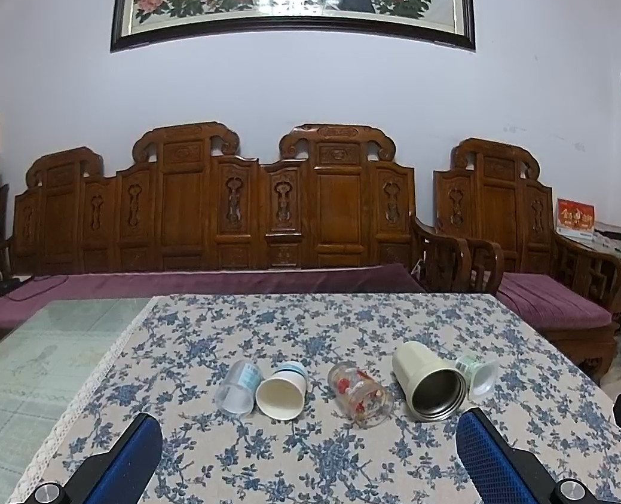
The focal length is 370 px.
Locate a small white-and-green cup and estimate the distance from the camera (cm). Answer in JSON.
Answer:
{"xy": [478, 373], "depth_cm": 53.6}

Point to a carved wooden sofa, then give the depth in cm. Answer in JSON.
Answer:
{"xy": [214, 216], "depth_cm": 162.1}

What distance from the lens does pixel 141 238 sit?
1607mm

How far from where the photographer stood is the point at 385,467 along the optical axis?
400 mm

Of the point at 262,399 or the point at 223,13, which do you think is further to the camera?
the point at 223,13

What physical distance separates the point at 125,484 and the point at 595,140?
8.096ft

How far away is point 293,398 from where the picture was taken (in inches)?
19.24

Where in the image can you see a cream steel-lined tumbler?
[427,389]

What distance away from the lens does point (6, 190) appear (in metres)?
1.591

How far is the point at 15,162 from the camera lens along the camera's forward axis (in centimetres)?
157.5

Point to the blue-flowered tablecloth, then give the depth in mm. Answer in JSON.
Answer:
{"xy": [311, 503], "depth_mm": 343}

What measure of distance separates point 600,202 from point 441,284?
1.388 meters

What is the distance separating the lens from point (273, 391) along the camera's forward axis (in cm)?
49.4

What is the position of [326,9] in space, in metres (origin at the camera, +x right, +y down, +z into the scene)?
(0.073, -1.185, 1.500)

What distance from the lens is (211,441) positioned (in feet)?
1.445

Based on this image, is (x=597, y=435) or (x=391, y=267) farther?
(x=391, y=267)

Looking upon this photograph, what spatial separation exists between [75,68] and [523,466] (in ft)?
7.275

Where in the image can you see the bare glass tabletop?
[42,358]

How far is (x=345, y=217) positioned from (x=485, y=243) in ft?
2.187

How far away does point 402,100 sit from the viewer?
5.310 feet

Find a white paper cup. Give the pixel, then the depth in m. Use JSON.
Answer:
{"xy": [283, 391], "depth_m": 0.492}

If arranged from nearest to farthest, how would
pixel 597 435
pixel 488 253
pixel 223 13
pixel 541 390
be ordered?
pixel 597 435, pixel 541 390, pixel 488 253, pixel 223 13

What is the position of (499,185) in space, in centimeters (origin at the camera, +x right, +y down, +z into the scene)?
(94.1, -36.5, 165.7)
